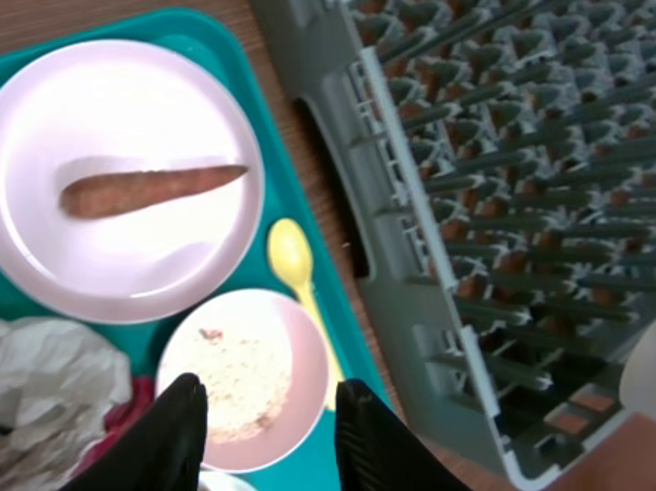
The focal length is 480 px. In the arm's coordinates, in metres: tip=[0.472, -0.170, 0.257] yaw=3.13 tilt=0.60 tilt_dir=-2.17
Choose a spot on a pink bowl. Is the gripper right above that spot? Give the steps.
Pink bowl: pixel (268, 308)
Going straight down, the gripper lands at: (141, 287)
Error right in the image ≈ 0.086 m
Error up in the image ≈ -0.015 m
Image right, in the arm's axes = (cos(yaw), sin(yaw)) = (cos(3.13), sin(3.13)) = (-1.000, 0.012)
Image up, in the arm's axes = (-sin(yaw), cos(yaw)) = (-0.012, -1.000)
Move = error right · image right + error up · image up = 0.086 · (-1.000, 0.012) + (-0.015) · (-0.012, -1.000) = (-0.086, 0.016) m
Goal = tip + move = (0.472, -0.170) + (-0.086, 0.016) = (0.386, -0.154) m
Distance to move = √((-0.086)² + 0.016²) = 0.087 m
Lined up (within 0.02 m)? 0.087 ≥ 0.02, so no
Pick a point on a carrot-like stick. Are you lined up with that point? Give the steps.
Carrot-like stick: pixel (104, 195)
Going straight down, the gripper lands at: (141, 287)
Error right in the image ≈ -0.027 m
Error up in the image ≈ 0.060 m
Image right, in the arm's axes = (cos(yaw), sin(yaw)) = (cos(3.13), sin(3.13)) = (-1.000, 0.012)
Image up, in the arm's axes = (-sin(yaw), cos(yaw)) = (-0.012, -1.000)
Move = error right · image right + error up · image up = -0.027 · (-1.000, 0.012) + 0.060 · (-0.012, -1.000) = (0.026, -0.060) m
Goal = tip + move = (0.472, -0.170) + (0.026, -0.060) = (0.498, -0.230) m
Distance to move = √(0.026² + (-0.060)²) = 0.065 m
Lined up (within 0.02 m)? 0.065 ≥ 0.02, so no
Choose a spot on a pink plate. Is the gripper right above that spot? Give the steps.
Pink plate: pixel (111, 107)
Going straight down, the gripper lands at: (141, 287)
Error right in the image ≈ -0.022 m
Error up in the image ≈ 0.123 m
Image right, in the arm's axes = (cos(yaw), sin(yaw)) = (cos(3.13), sin(3.13)) = (-1.000, 0.012)
Image up, in the arm's axes = (-sin(yaw), cos(yaw)) = (-0.012, -1.000)
Move = error right · image right + error up · image up = -0.022 · (-1.000, 0.012) + 0.123 · (-0.012, -1.000) = (0.021, -0.123) m
Goal = tip + move = (0.472, -0.170) + (0.021, -0.123) = (0.493, -0.293) m
Distance to move = √(0.021² + (-0.123)²) = 0.125 m
Lined up (within 0.02 m)? 0.125 ≥ 0.02, so no
